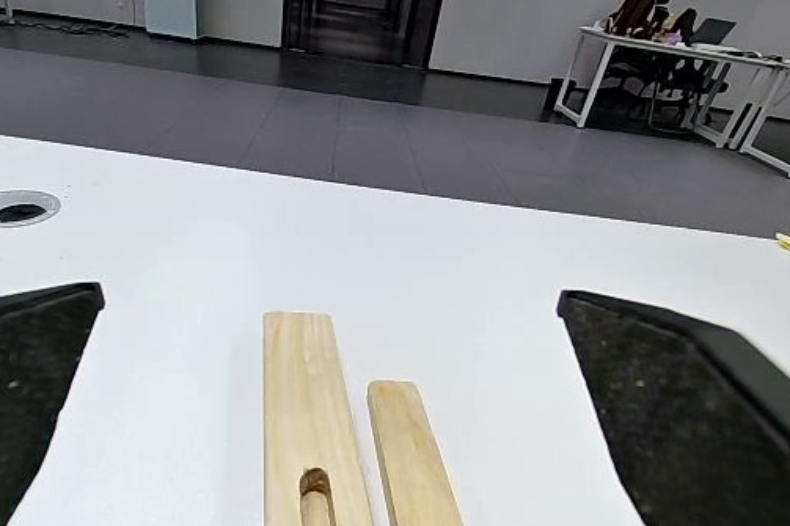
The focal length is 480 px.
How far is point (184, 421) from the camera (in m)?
0.203
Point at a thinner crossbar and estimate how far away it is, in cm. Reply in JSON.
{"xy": [424, 487], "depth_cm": 17.9}
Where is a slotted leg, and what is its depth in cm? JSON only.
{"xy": [313, 456], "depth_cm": 17.4}
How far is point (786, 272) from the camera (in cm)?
43.6
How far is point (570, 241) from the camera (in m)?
0.422
